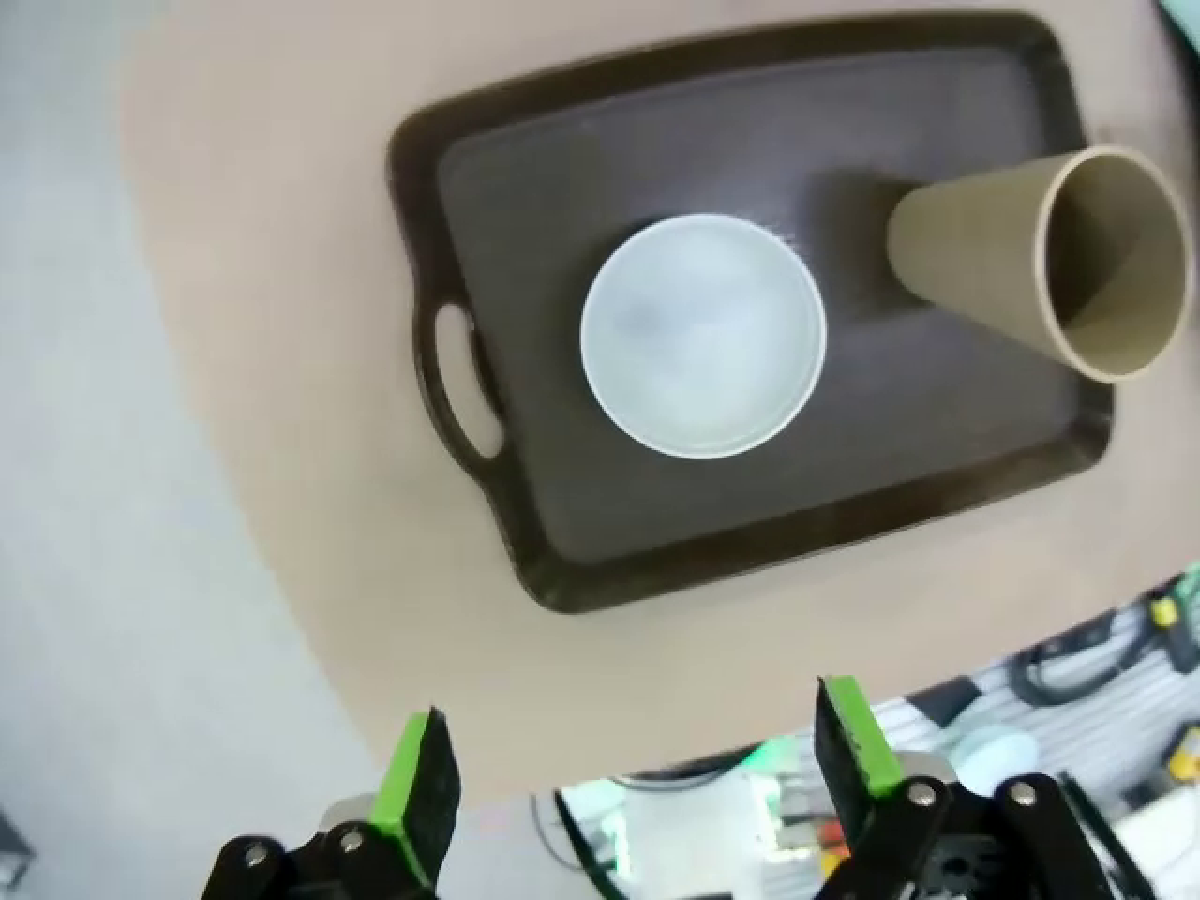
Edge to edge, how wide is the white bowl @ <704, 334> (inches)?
5.0
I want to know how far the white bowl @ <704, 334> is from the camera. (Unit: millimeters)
341
